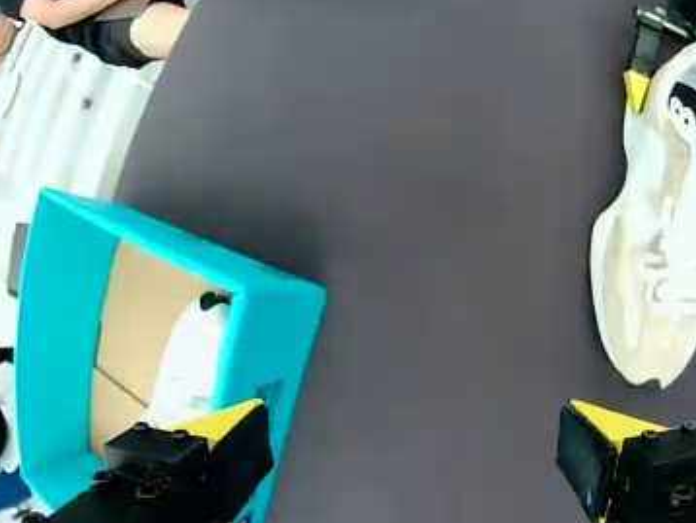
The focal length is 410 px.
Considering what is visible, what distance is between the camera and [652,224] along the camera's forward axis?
9.20 inches

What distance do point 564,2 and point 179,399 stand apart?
0.537 meters

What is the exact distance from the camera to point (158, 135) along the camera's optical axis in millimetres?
463

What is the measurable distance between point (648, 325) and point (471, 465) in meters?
0.200

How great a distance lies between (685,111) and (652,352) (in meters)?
0.215

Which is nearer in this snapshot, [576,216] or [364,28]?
[576,216]

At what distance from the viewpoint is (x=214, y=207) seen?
1.395ft

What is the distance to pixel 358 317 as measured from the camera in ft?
1.214

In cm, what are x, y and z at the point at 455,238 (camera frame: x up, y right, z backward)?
(2.0, 9.3, -34.7)

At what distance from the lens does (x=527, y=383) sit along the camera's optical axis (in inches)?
12.63

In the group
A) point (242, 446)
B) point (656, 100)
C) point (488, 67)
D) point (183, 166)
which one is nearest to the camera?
point (242, 446)

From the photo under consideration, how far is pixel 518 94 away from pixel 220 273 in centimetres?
29.9

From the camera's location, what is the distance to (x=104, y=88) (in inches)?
66.27

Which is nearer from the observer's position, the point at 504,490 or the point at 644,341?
the point at 644,341

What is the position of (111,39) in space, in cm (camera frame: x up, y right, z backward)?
(56.8, -65.7, -84.7)

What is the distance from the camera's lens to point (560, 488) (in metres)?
0.303

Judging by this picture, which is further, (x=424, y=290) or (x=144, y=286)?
(x=144, y=286)

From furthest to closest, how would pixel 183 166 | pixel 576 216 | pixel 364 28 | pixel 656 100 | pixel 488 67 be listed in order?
pixel 183 166, pixel 364 28, pixel 488 67, pixel 576 216, pixel 656 100

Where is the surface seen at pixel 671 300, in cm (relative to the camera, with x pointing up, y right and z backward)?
(-2.9, 22.2, -22.0)

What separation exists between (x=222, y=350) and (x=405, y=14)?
0.365m

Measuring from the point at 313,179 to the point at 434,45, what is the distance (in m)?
0.180

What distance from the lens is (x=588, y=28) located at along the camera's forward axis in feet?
1.035

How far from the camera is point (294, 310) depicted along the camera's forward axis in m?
0.325
